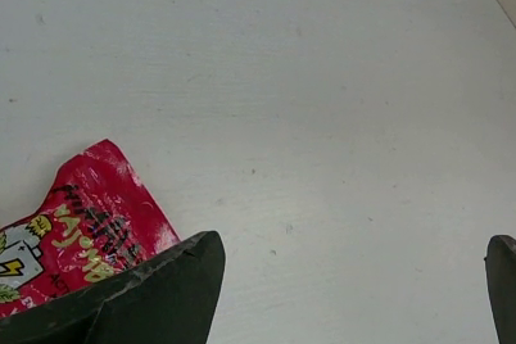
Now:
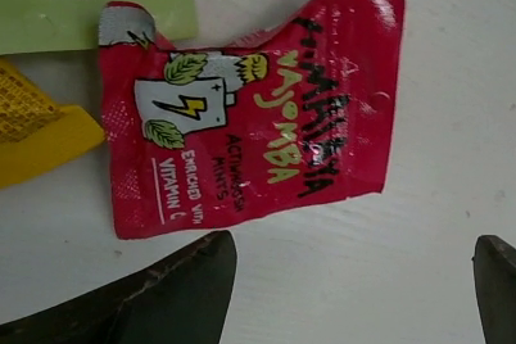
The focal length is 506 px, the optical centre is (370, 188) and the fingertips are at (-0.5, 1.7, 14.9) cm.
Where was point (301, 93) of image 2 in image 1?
[86, 228]
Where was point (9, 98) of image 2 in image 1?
out of view
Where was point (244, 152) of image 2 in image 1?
[67, 282]
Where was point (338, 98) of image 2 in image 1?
[117, 221]
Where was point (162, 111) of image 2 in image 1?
out of view
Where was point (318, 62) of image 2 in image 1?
[89, 206]
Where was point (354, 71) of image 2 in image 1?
[118, 200]
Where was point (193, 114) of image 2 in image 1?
[16, 273]
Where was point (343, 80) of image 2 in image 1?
[113, 209]
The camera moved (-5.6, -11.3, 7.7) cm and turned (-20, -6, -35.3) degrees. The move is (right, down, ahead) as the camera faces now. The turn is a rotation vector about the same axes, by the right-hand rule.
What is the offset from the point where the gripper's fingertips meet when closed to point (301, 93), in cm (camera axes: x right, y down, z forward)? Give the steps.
Match in image 1: (86, 228)
Lens distortion: small
Corrected for the turn = (86, 228) rotated by (20, 6, 35.3) degrees = (212, -105)
Parallax in y = -105 - 93 = -198 px
Pixels from centre = -105 - 188 = -293 px
Depth = (focal length × move down - pixels from centre × move ahead) / parallax = (506 × (-11.3) - (-293) × 7.7) / (-198) = (-5717.8 - (-2256.1)) / (-198) = -3461.7 / (-198) = 17.5 cm
Right of the camera = (x - centre x) × depth / focal length = (301 - 370) × 17.5 / 506 = -2.4 cm
Down from the camera = (y - centre y) × depth / focal length = (93 - 188) × 17.5 / 506 = -3.3 cm
Offset = (right, down, depth) - fingertips = (-2.4, -3.3, 17.5) - (-0.5, 1.7, 14.9) = (-1.9, -5.0, 2.6) cm
Is that point where the fingertips would close? no
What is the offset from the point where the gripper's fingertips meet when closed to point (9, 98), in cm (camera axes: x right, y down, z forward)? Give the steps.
Match in image 1: out of view, so can't triangulate
Depth ≈ 13.0 cm
Right of the camera ≈ -9.4 cm
Down from the camera ≈ -2.4 cm
Offset = (right, down, depth) - fingertips = (-9.4, -2.4, 13.0) - (-0.5, 1.7, 14.9) = (-8.9, -4.1, -1.9) cm
Is that point where the fingertips would close? no
